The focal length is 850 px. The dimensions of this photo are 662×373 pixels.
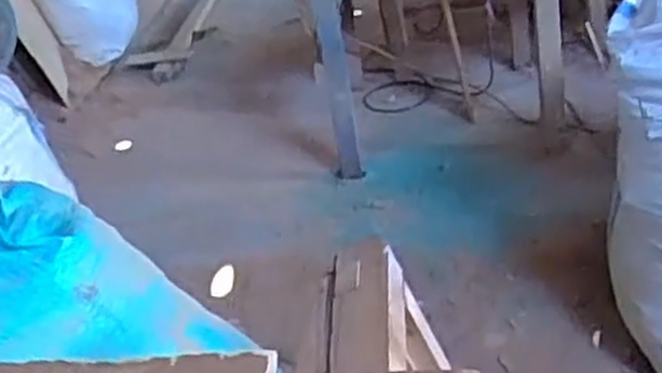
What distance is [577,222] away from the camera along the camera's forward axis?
195.2cm

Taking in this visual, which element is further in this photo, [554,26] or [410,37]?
[410,37]

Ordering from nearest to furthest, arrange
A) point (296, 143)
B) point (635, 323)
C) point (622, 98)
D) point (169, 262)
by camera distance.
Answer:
1. point (622, 98)
2. point (635, 323)
3. point (169, 262)
4. point (296, 143)

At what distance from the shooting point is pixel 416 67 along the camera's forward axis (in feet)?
8.57

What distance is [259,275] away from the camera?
2027 millimetres

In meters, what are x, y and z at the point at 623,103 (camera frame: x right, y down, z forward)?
(0.481, -0.136, 1.354)

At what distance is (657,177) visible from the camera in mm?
1365

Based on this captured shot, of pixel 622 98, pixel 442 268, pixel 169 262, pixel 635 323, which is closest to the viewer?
pixel 622 98

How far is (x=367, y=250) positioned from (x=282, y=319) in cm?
54.4

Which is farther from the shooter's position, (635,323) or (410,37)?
(410,37)

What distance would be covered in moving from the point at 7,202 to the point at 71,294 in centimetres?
18.5

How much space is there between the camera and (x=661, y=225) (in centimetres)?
141.0

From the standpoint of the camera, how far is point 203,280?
80.77 inches

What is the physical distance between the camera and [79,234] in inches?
50.45

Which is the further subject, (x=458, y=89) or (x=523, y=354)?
(x=458, y=89)

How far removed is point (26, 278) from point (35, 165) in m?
0.37

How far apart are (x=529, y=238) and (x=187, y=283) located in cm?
81.1

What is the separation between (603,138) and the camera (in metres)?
2.09

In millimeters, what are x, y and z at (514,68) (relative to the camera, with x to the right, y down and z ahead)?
(574, -367, 2596)

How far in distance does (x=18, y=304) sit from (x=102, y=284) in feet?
0.37

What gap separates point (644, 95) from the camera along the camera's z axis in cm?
132.9

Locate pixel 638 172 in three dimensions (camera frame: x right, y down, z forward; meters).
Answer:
(0.516, -0.023, 1.388)

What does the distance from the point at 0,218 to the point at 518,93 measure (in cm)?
156.7
